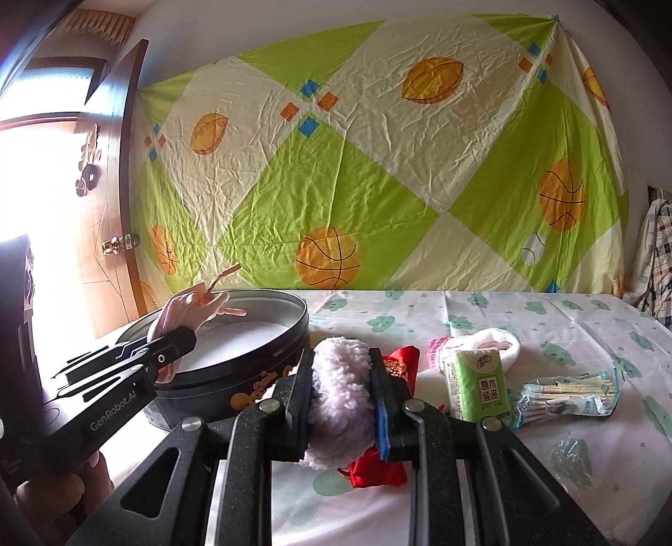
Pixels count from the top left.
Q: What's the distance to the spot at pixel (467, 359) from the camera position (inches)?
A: The spot at pixel (467, 359) sits about 6.8 in away.
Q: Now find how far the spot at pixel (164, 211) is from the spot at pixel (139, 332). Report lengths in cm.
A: About 51.8 cm.
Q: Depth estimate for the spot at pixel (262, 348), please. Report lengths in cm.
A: The spot at pixel (262, 348) sits about 21.6 cm away.
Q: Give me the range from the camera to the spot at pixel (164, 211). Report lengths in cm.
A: Depth: 63.7 cm.
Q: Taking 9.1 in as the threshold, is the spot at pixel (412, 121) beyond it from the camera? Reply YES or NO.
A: YES
